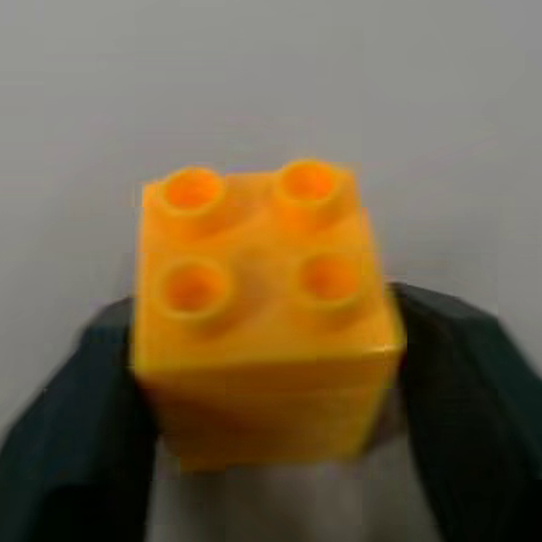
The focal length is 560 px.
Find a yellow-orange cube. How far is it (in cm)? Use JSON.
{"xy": [268, 339], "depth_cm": 7.1}
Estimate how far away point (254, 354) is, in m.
0.070
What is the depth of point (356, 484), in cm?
8.9
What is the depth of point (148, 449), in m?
0.075
